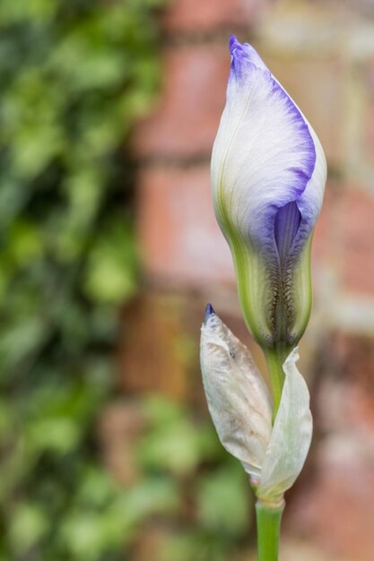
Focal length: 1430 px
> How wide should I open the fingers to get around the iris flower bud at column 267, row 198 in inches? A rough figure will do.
1
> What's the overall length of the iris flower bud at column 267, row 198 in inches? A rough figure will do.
3
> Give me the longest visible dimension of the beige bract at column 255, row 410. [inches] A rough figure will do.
2
